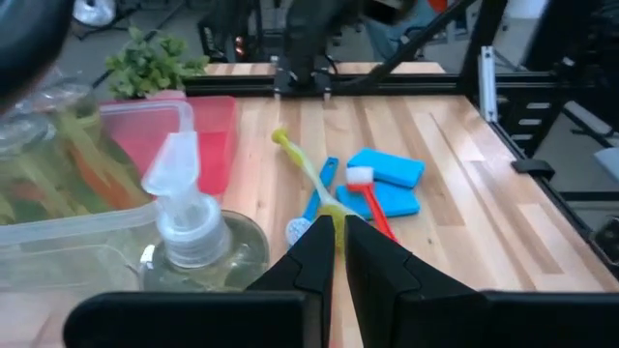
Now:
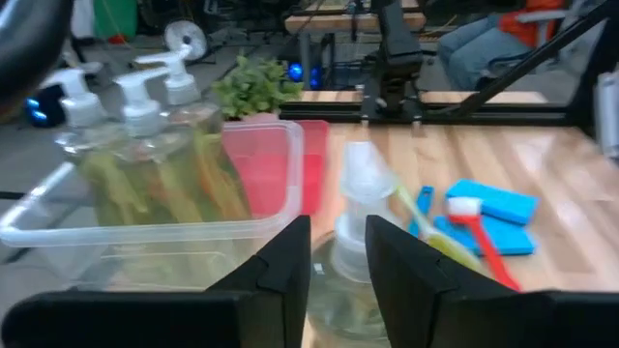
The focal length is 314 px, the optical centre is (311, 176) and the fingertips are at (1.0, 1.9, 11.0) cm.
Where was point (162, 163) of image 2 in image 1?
[17, 156]
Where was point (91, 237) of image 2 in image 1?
out of view
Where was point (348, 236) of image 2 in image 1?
[171, 228]
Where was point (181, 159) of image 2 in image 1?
[40, 150]
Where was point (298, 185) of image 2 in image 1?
[193, 166]
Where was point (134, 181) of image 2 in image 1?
out of view
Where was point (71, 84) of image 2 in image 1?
out of view
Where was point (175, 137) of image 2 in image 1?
[29, 126]
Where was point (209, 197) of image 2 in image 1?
[92, 187]
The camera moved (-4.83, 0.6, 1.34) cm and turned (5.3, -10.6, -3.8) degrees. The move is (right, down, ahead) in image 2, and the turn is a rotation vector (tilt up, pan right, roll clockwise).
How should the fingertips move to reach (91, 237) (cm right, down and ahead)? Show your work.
Same point in image 1: out of view, so can't triangulate
Depth by eye ≈ 23.1 cm
Right of the camera ≈ -16.4 cm
Down from the camera ≈ 4.5 cm
Offset = (right, down, depth) - fingertips = (-16.4, 4.5, 23.1) - (1.0, 1.9, 11.0) = (-17.4, 2.6, 12.1) cm
Between the fingers? no
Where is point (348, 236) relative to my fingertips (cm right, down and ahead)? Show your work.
Same point in image 1: (171, 228)
Lens distortion: small
Corrected for the turn = (171, 228) rotated by (-5.3, 10.6, 3.8) degrees = (230, 247)
Disparity in x = 230 - 348 = -118 px
Pixels from centre = 230 - 311 = -81 px
Depth = (focal length * move right - pixels from centre * move ahead) / disparity = (314 * (-4.83) - (-81) * 1.34) / (-118) = (-1516.62 - (-108.54)) / (-118) = -1408.08 / (-118) = 11.9 cm
Right of the camera = (x - centre x) * depth / focal length = (348 - 311) * 11.9 / 314 = 1.4 cm
Down from the camera = (y - centre y) * depth / focal length = (236 - 176) * 11.9 / 314 = 2.3 cm
Offset = (right, down, depth) - fingertips = (1.4, 2.3, 11.9) - (1.0, 1.9, 11.0) = (0.4, 0.4, 0.9) cm
Between the fingers? maybe
